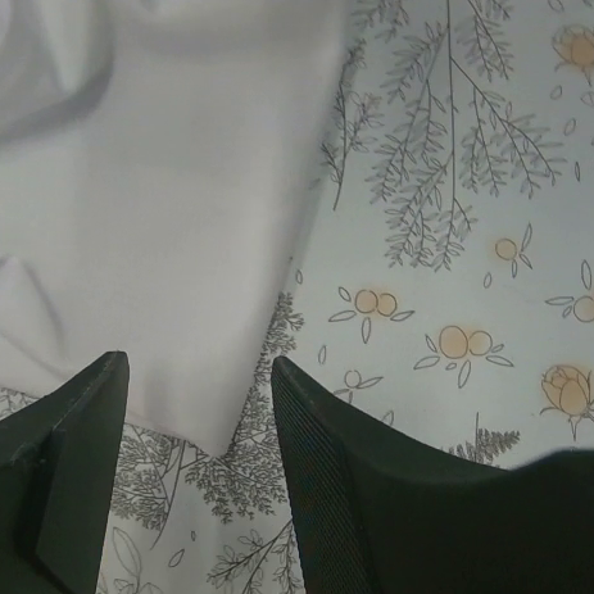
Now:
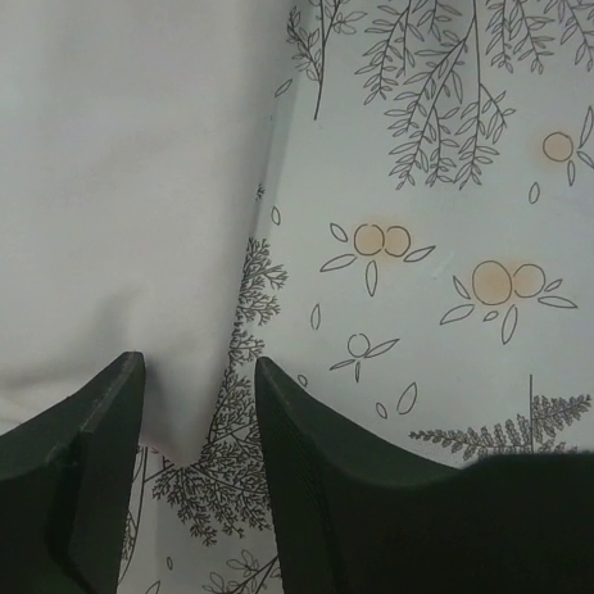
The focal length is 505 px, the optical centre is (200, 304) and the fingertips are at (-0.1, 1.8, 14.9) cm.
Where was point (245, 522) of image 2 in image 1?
[255, 507]
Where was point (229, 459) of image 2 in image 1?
[247, 457]
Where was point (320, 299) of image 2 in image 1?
[326, 342]
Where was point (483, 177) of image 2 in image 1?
[452, 265]
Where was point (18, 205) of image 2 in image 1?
[110, 248]
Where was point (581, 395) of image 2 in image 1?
[513, 431]
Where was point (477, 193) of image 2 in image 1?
[447, 275]
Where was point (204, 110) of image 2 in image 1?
[255, 194]
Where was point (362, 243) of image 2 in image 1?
[361, 303]
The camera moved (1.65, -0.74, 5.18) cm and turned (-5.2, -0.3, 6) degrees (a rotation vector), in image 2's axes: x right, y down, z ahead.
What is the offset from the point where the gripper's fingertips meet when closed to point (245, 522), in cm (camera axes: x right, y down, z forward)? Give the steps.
Match in image 1: (255, 507)
Lens distortion: small
With the camera's turn undone = (255, 507) rotated by (5.2, 0.3, -6) degrees = (274, 449)
Disparity in y = 449 - 522 = -73 px
Pixels from centre = 449 - 304 = 145 px
Depth = (focal length · move down - pixels from centre · move ahead) / disparity = (505 · (-0.74) - 145 · 5.18) / (-73) = (-373.7 - 751.1) / (-73) = -1124.8 / (-73) = 15.4 cm
Right of the camera = (x - centre x) · depth / focal length = (245 - 200) · 15.4 / 505 = 1.4 cm
Down from the camera = (y - centre y) · depth / focal length = (522 - 304) · 15.4 / 505 = 6.6 cm
Offset = (right, down, depth) - fingertips = (1.4, 6.6, 15.4) - (-0.1, 1.8, 14.9) = (1.5, 4.8, 0.5) cm
Would closing now pinch that exact spot? no
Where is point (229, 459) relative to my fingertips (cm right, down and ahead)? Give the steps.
Match in image 1: (247, 457)
Lens distortion: small
With the camera's turn undone = (247, 457) rotated by (5.2, 0.3, -6) degrees = (262, 403)
Disparity in y = 403 - 459 = -56 px
Pixels from centre = 403 - 304 = 99 px
Depth = (focal length · move down - pixels from centre · move ahead) / disparity = (505 · (-0.74) - 99 · 5.18) / (-56) = (-373.7 - 512.82) / (-56) = -886.52 / (-56) = 15.8 cm
Right of the camera = (x - centre x) · depth / focal length = (229 - 200) · 15.8 / 505 = 0.9 cm
Down from the camera = (y - centre y) · depth / focal length = (459 - 304) · 15.8 / 505 = 4.8 cm
Offset = (right, down, depth) - fingertips = (0.9, 4.8, 15.8) - (-0.1, 1.8, 14.9) = (1.0, 3.0, 0.9) cm
Would closing now pinch that exact spot? no
